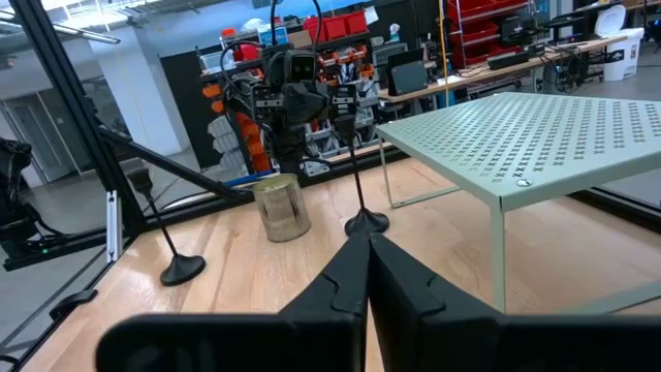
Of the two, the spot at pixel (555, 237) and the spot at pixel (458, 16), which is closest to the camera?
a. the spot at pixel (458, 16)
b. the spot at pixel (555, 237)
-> b
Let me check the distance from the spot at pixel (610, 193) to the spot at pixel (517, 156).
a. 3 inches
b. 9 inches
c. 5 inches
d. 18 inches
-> b
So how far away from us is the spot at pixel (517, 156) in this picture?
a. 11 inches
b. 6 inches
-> a
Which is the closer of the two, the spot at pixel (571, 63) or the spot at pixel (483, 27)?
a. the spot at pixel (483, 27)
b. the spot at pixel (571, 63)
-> b
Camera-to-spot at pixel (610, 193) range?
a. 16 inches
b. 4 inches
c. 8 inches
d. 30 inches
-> a
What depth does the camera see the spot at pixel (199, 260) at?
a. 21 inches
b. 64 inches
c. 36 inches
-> a
